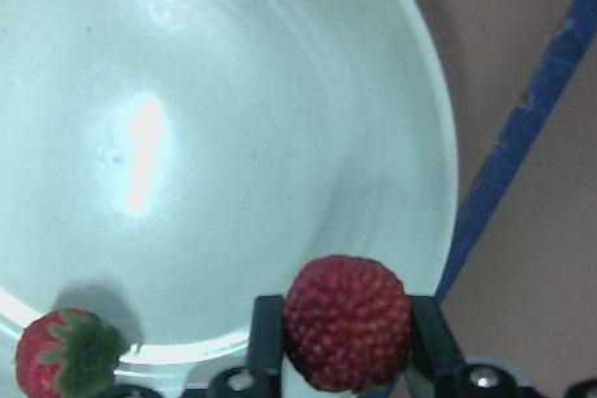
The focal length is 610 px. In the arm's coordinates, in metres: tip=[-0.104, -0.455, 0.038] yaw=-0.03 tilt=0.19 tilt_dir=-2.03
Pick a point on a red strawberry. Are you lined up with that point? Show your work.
Red strawberry: at (348, 321)
Going straight down, the gripper lands at: (350, 268)
Offset right in the picture ≈ 0.001 m
Offset up in the picture ≈ 0.022 m (measured in the arm's xy plane; from this camera angle, the point appears below the landing spot)
Picture right, in the arm's axes = (cos(yaw), sin(yaw)) = (cos(-0.03), sin(-0.03)) = (1.000, -0.030)
Picture up, in the arm's axes = (-sin(yaw), cos(yaw)) = (0.030, 1.000)
Move = offset right × picture right + offset up × picture up = 0.001 × (1.000, -0.030) + 0.022 × (0.030, 1.000) = (0.002, 0.022) m
Goal = tip + move = (-0.104, -0.455) + (0.002, 0.022) = (-0.102, -0.433) m
Length of the move = √(0.002² + 0.022²) = 0.022 m
Lined up (within 0.02 m)? 0.022 ≥ 0.02, so no
